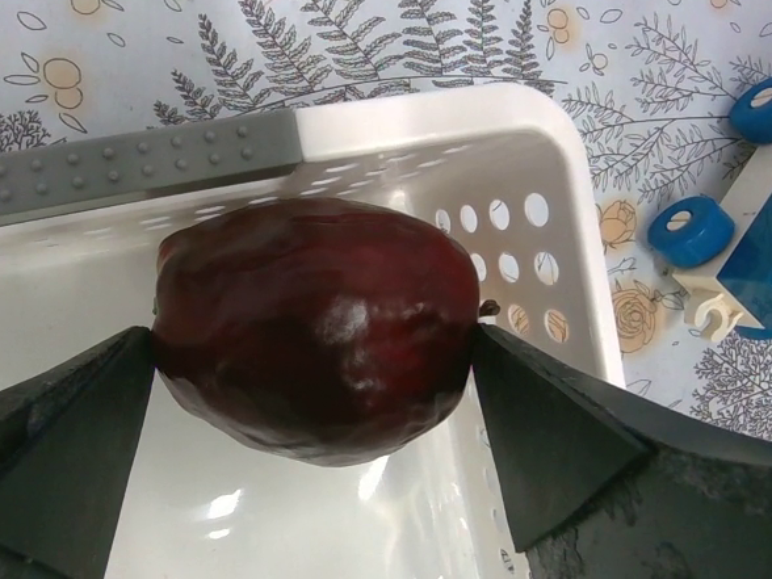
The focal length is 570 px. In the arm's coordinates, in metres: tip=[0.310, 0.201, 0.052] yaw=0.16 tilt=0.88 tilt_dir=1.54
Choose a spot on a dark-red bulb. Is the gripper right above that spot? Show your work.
Dark-red bulb: at (318, 330)
Spot straight below the gripper: (312, 340)
Error right in the image ≈ -0.004 m
Error up in the image ≈ 0.006 m
Image right, in the arm's axes = (cos(yaw), sin(yaw)) = (cos(0.16), sin(0.16)) = (0.987, 0.159)
Image up, in the arm's axes = (-sin(yaw), cos(yaw)) = (-0.159, 0.987)
Move = error right * image right + error up * image up = -0.004 * (0.987, 0.159) + 0.006 * (-0.159, 0.987) = (-0.005, 0.005) m
Goal = tip + move = (0.310, 0.201) + (-0.005, 0.005) = (0.305, 0.206) m
Length of the move = sqrt((-0.005)^2 + 0.005^2) = 0.007 m
Lined up (within 0.02 m)? 0.007 < 0.02, so yes
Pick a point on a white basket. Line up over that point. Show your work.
White basket: at (541, 172)
Spot straight below the gripper: (312, 340)
Error right in the image ≈ 0.050 m
Error up in the image ≈ 0.042 m
Image right, in the arm's axes = (cos(yaw), sin(yaw)) = (cos(0.16), sin(0.16)) = (0.987, 0.159)
Image up, in the arm's axes = (-sin(yaw), cos(yaw)) = (-0.159, 0.987)
Move = error right * image right + error up * image up = 0.050 * (0.987, 0.159) + 0.042 * (-0.159, 0.987) = (0.043, 0.049) m
Goal = tip + move = (0.310, 0.201) + (0.043, 0.049) = (0.353, 0.250) m
Length of the move = sqrt(0.043^2 + 0.049^2) = 0.065 m
Lined up before moving (within 0.02 m)? 0.065 >= 0.02, so no
